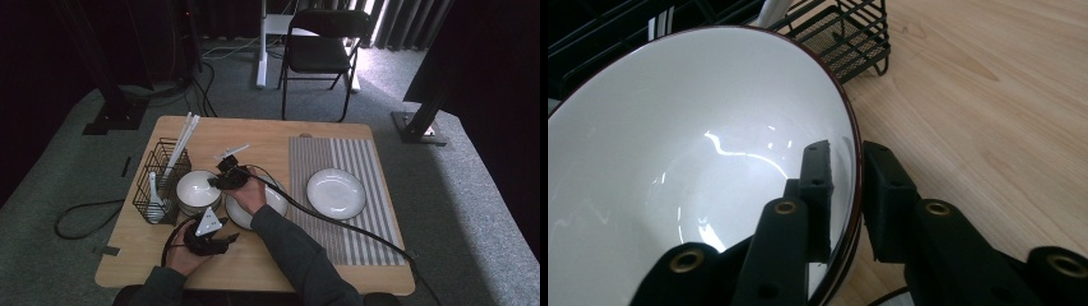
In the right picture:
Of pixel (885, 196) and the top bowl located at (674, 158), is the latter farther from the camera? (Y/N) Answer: Y
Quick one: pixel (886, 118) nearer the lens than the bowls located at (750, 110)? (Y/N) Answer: N
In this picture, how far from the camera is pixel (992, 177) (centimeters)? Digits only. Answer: 17.1
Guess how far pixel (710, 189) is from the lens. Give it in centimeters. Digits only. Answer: 18.4
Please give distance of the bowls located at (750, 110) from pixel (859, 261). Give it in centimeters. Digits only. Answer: 11.3
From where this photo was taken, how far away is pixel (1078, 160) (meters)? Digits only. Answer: 0.164
